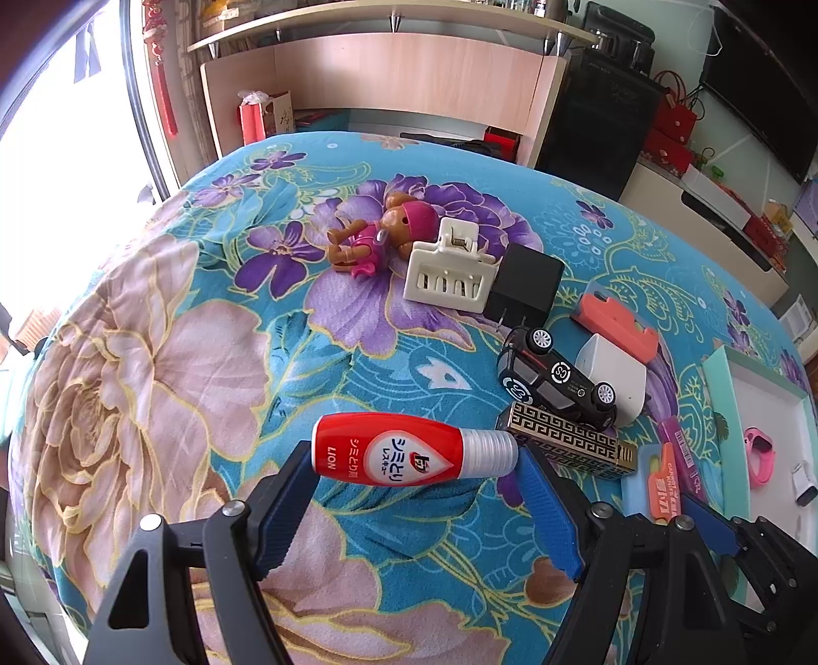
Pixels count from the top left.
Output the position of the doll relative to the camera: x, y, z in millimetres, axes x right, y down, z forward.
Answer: (-3, -91, 191)
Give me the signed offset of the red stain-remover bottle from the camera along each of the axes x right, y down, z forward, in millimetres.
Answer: (-17, 29, 101)
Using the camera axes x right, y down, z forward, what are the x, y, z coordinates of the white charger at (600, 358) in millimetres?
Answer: (105, -1, 155)
